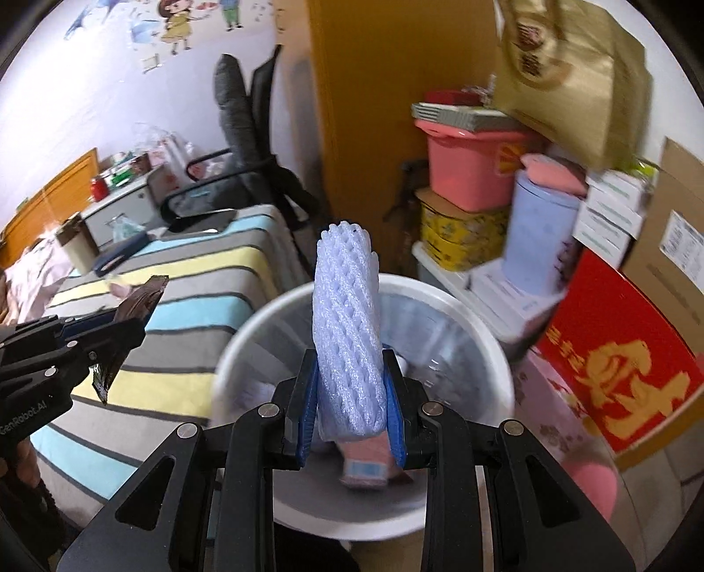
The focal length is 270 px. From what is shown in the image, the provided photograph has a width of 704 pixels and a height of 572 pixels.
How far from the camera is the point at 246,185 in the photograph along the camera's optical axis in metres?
0.587

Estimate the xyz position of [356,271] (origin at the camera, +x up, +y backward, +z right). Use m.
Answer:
(0.009, -0.125, 0.005)

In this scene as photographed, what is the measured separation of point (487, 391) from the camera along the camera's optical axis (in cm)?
18.4

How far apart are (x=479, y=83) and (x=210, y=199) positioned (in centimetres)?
79.0

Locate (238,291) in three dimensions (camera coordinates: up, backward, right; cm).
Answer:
(0.0, -29.5, -12.2)

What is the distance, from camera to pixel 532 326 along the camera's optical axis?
19.61 inches

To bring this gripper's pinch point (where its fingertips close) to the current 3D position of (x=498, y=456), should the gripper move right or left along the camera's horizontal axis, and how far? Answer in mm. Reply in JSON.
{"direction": "right", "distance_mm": 43}

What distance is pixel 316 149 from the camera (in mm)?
661

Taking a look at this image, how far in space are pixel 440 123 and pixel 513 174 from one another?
8.33 inches

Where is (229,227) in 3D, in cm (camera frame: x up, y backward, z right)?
(10.9, -42.4, -19.7)

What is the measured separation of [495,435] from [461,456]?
0.061 ft

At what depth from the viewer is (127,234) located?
0.748m

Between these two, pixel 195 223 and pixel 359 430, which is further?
pixel 195 223

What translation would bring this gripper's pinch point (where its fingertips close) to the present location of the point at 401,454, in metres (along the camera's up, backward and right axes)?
(-0.010, 0.064, 0.015)

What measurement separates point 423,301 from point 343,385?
0.595 feet

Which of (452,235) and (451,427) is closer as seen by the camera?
(451,427)

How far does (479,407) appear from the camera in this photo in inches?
7.53

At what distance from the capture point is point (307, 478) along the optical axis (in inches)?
7.29

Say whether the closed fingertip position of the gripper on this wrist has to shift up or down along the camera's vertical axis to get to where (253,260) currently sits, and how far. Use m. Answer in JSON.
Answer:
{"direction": "up", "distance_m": 0.077}

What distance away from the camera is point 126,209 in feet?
2.383

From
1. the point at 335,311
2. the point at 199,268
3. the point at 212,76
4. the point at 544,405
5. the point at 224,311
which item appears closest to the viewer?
the point at 335,311

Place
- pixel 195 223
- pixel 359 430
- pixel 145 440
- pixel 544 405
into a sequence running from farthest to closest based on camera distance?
1. pixel 544 405
2. pixel 195 223
3. pixel 145 440
4. pixel 359 430

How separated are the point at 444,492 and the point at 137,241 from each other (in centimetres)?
59.2

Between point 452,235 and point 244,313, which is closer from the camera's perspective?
point 244,313

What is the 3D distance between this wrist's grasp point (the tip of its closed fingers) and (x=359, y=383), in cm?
3.4

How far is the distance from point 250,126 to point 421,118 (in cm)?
39.5

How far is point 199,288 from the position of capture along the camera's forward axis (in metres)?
0.303
